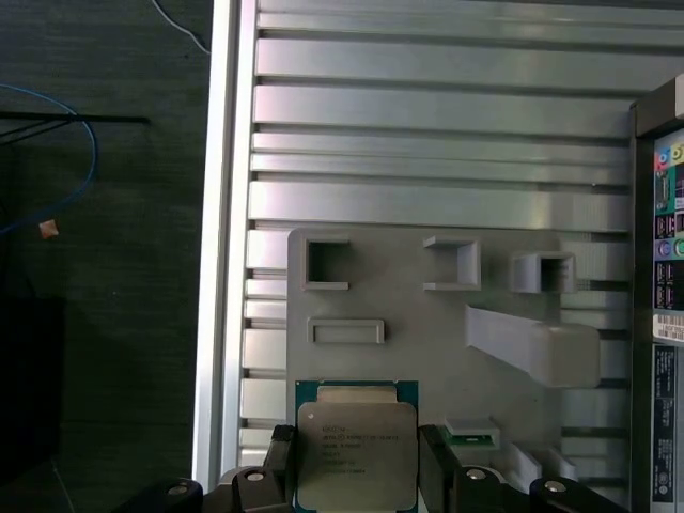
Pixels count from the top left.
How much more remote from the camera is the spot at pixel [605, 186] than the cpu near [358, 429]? About 20.3 cm
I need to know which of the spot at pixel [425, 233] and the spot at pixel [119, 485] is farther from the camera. The spot at pixel [119, 485]
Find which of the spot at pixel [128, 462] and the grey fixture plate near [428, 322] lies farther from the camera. The spot at pixel [128, 462]
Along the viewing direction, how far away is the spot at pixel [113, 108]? About 118.8 cm
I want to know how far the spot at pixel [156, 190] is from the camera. About 117.9 cm
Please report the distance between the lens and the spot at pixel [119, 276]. About 116.9 cm
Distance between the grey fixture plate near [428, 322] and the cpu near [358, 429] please About 20.0 cm
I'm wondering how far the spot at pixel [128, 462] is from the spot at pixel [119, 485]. About 6.9 cm
